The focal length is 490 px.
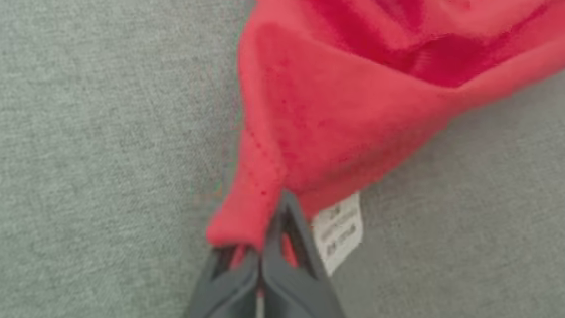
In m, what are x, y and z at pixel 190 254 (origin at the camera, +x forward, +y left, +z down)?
(0.148, 0.029, 0.030)

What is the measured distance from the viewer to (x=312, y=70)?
0.468ft

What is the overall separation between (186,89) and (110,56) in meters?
0.03

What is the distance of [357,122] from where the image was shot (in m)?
0.14

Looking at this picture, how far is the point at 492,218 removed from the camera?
0.632 feet

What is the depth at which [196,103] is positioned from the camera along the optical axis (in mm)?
181

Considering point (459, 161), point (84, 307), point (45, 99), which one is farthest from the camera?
point (459, 161)

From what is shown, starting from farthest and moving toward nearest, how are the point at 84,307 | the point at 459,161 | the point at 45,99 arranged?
1. the point at 459,161
2. the point at 45,99
3. the point at 84,307

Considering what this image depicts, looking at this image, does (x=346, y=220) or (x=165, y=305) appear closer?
(x=165, y=305)

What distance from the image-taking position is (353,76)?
0.471 ft

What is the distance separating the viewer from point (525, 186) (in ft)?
0.68

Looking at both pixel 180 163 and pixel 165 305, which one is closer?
pixel 165 305

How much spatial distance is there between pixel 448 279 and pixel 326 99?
8.2 centimetres

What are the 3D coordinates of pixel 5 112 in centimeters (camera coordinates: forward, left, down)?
(15.8, 9.3, -1.6)

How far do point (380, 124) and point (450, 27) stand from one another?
7.9cm

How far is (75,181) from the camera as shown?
0.496 feet

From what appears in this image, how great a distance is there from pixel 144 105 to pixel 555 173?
17.5cm

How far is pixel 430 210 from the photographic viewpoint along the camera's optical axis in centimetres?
18.6

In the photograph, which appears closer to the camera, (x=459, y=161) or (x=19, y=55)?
(x=19, y=55)

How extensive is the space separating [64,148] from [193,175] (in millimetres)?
43

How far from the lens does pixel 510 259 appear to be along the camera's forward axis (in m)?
0.18

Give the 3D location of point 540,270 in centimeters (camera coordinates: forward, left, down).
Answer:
(18.4, -9.8, 4.2)

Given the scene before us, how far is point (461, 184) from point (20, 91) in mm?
169
